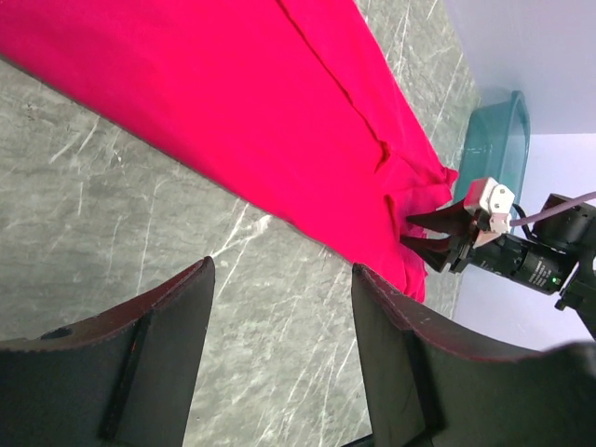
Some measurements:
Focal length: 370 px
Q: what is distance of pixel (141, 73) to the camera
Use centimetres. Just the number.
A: 23.4
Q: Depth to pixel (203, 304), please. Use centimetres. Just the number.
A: 13.4
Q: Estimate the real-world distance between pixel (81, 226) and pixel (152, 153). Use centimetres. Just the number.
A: 6.6
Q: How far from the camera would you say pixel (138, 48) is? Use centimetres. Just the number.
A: 23.1
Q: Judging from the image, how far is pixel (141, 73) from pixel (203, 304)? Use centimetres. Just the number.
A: 17.6
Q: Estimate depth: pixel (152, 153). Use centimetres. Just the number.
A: 25.0
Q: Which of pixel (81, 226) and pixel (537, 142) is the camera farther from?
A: pixel (537, 142)
